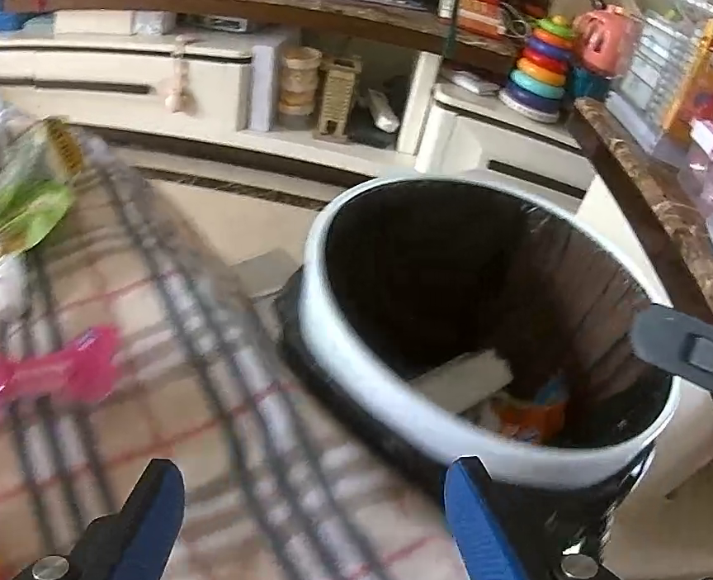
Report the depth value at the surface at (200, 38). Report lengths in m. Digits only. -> 1.014
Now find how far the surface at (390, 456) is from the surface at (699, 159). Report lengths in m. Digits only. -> 0.644
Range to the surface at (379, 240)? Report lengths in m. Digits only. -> 0.293
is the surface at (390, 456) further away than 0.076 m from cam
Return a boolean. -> true
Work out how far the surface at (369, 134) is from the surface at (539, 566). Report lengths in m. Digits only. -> 1.188
